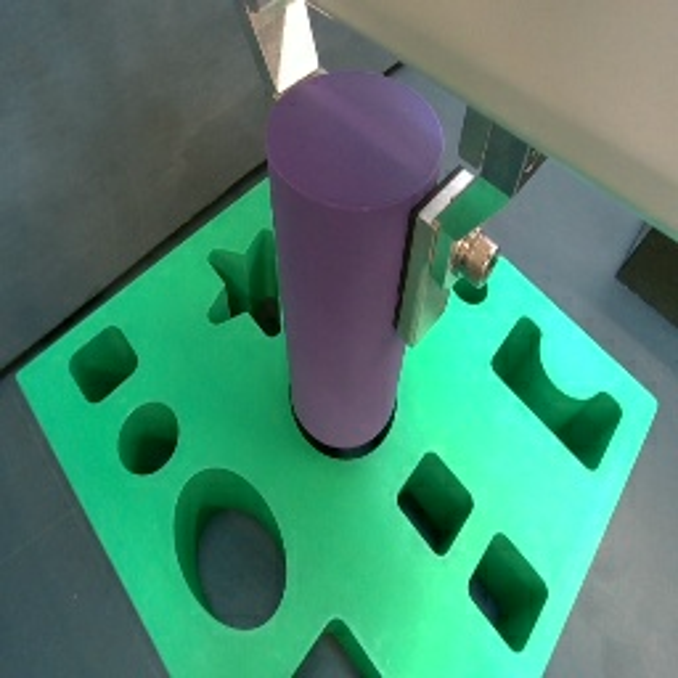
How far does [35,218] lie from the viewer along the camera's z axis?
0.241m

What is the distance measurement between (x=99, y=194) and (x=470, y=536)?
0.258 meters

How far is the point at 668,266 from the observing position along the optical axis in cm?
28.8

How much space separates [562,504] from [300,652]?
0.415 ft

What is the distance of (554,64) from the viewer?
0.060 meters

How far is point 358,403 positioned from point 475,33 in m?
0.106

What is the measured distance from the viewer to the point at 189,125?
287 mm

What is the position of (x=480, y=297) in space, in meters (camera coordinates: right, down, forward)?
(0.089, -0.020, 0.245)

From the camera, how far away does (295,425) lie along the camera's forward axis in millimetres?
195

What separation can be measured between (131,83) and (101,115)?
0.025 m

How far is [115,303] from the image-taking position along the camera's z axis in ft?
0.704

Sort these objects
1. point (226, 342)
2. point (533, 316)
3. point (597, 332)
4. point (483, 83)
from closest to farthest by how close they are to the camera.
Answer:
1. point (483, 83)
2. point (226, 342)
3. point (533, 316)
4. point (597, 332)

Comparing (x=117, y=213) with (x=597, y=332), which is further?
(x=597, y=332)

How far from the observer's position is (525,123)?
67 millimetres

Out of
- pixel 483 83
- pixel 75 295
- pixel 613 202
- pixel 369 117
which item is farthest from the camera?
pixel 613 202

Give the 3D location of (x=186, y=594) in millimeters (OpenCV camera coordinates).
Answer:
(-57, 74, 161)

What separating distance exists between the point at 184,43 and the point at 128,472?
0.725ft

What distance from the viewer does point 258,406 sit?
19.7 cm

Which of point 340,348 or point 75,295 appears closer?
point 340,348

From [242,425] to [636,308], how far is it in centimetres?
29.6

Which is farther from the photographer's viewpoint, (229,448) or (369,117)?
(229,448)

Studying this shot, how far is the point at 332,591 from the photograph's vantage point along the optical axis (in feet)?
0.545

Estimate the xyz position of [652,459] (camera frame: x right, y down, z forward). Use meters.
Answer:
(0.201, 0.055, 0.257)
